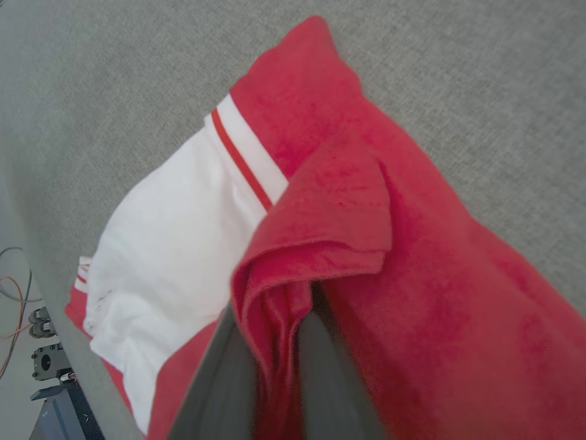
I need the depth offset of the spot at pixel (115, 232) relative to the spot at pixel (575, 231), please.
Approximately 26 mm.
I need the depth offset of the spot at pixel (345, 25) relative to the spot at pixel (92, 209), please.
Approximately -49 mm.
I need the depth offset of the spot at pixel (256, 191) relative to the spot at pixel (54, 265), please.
Approximately -82 mm.
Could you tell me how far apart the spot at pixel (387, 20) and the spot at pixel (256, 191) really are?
Approximately 88 mm.
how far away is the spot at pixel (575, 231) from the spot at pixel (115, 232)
Approximately 160 mm.
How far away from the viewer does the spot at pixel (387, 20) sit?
Approximately 123 mm.
